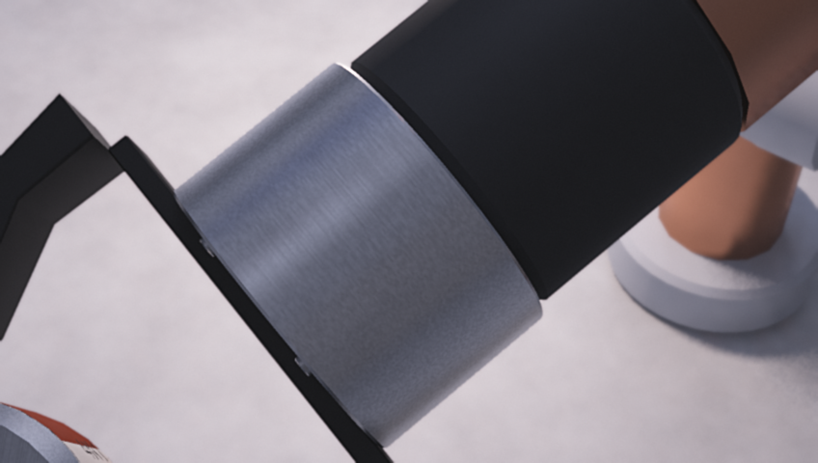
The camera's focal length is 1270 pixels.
Is point 813,176 more remote from the camera than point 698,237?
=> yes
Give the depth of point 602,136 relative to the camera. Roughly is fine. Use a full sentence.
=> Point 602,136 appears at a camera distance of 11 inches.
Give me the direct distance from point 602,136 to point 162,134. Roughly is fine. Use a full sentence.
=> From point 602,136 to point 162,134 it is 23 inches.
How far into the scene is point 645,107, counting from the camera? Roughly is fine. Use a full sentence.
=> The picture puts point 645,107 at a depth of 11 inches.
How far into the scene is point 162,134, counting from the camera? Roughly is fine. Use a full sentence.
=> Point 162,134 is at a depth of 32 inches.
What is the true 3D distance from point 813,176 to point 612,174? Roughly is fine. Use a full sentence.
=> Taking depth into account, point 813,176 and point 612,174 are 22 inches apart.
